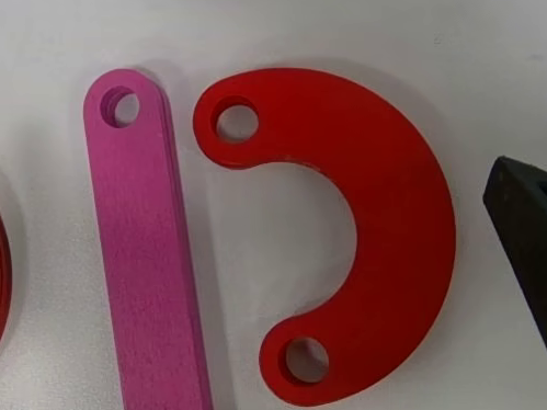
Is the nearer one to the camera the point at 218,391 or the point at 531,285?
the point at 531,285

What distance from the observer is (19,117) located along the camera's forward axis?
16.2 centimetres

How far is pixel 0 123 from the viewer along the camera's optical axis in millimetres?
163

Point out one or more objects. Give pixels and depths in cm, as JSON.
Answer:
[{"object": "red curve", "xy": [380, 227], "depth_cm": 14.0}, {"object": "purple strip", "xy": [154, 337], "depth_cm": 14.6}]

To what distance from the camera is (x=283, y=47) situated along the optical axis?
0.497ft

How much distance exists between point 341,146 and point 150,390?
64mm

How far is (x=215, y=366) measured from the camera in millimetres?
150

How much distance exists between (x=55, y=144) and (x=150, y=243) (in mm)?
36

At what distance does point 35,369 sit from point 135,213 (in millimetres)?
46

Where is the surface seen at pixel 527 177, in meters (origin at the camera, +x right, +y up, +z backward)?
(0.038, 0.004, -0.115)

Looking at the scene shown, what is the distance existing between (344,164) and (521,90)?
3.6 centimetres

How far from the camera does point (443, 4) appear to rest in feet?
0.479

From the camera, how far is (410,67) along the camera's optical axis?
0.146 metres

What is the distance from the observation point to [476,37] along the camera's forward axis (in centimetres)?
14.5

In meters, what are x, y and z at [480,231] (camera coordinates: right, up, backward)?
(0.039, -0.005, -0.142)

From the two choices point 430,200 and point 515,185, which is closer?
point 515,185

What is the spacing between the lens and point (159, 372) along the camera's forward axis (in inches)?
5.74
